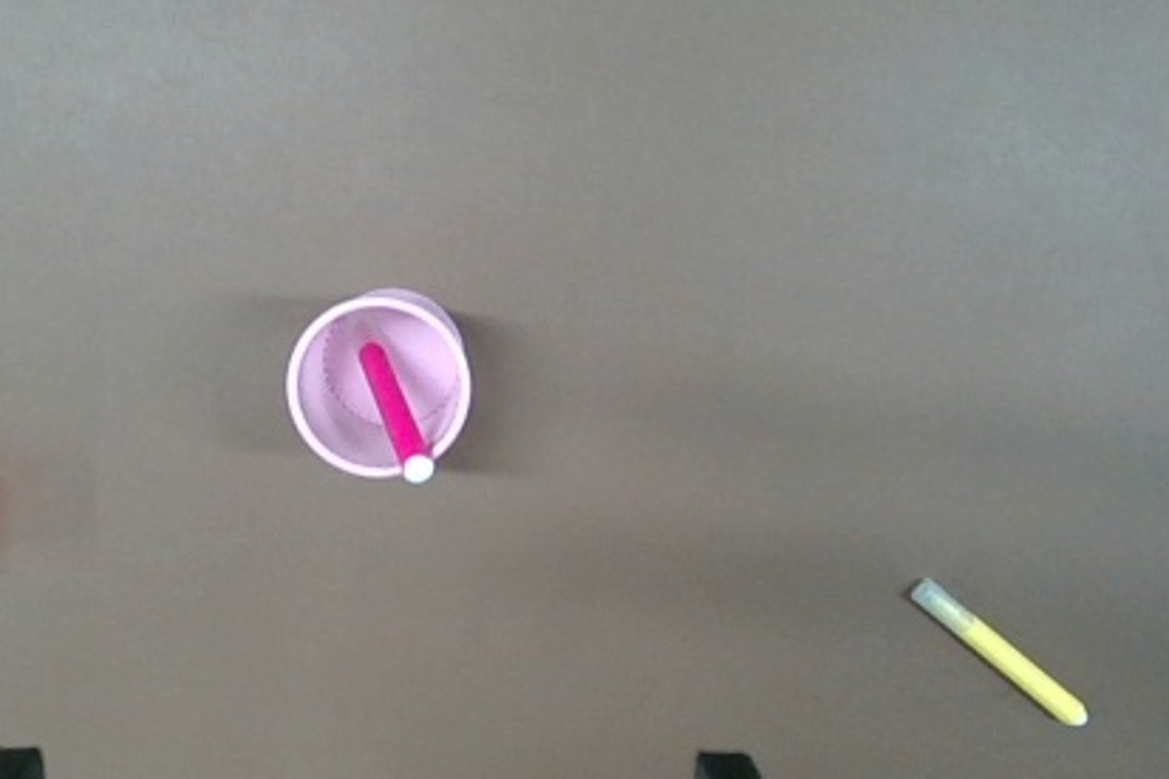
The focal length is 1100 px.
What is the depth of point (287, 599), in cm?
66.5
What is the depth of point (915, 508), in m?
0.641
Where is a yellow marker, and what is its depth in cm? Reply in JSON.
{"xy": [926, 593], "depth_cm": 64.5}
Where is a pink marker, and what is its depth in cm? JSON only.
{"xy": [406, 437], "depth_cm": 53.9}
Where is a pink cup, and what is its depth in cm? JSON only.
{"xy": [335, 412], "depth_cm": 60.6}
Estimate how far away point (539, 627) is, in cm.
66.3
